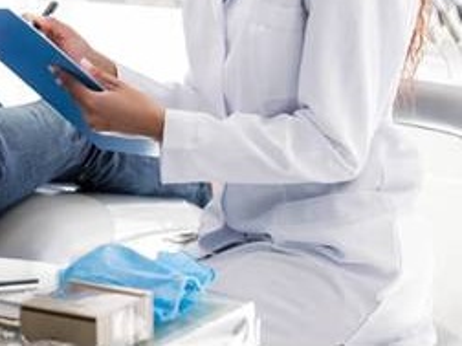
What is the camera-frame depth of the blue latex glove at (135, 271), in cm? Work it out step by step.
Edges: (78, 257), (196, 303)
Actual span across the line of sight ≈ 14.7 cm
Apparent span = sqrt((196 - 78)^2 + (303 - 257)^2) = 127 px
Focal length ≈ 2580 px
Depth = focal length * actual span / apparent span = 2580 * 14.7 / 127 = 298.6 cm
